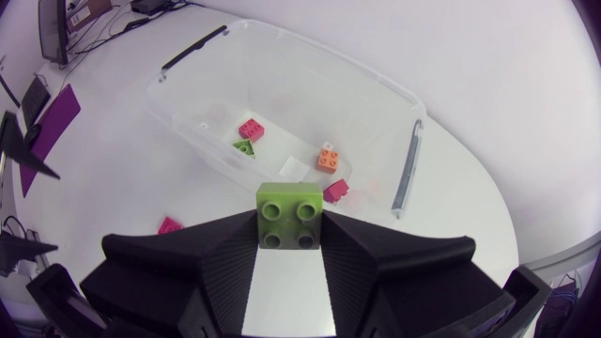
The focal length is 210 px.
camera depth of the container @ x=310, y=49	25cm
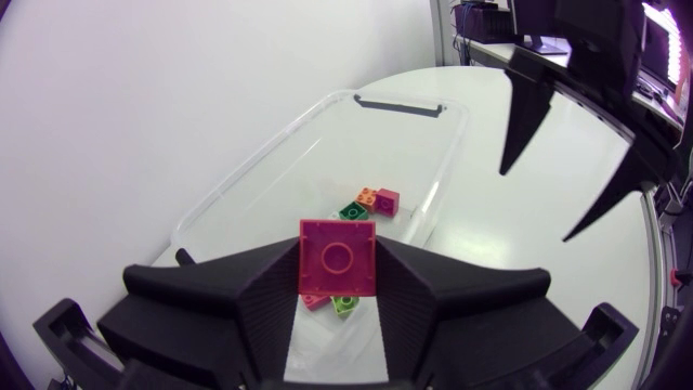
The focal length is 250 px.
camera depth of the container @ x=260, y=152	25cm
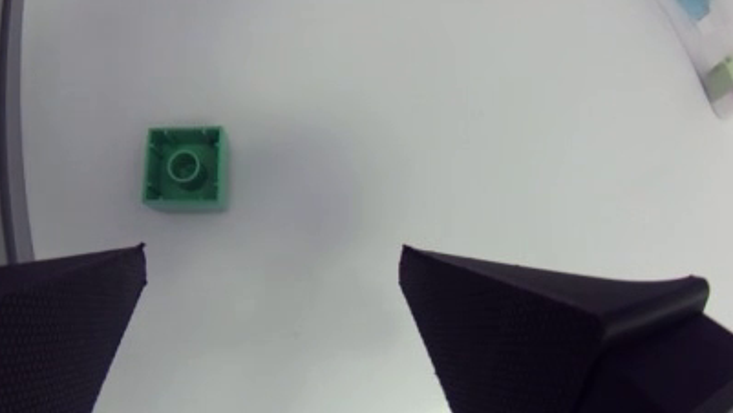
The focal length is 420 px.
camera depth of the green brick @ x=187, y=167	16cm
